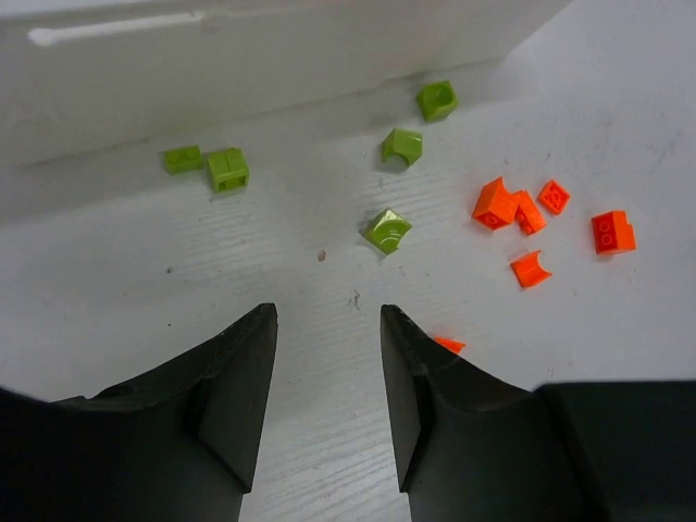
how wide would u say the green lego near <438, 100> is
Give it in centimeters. 2 cm
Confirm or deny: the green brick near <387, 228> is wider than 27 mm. no
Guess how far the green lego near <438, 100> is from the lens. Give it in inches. 9 in
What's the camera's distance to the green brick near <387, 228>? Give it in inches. 8 in
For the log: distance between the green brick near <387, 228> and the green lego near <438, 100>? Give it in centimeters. 8 cm
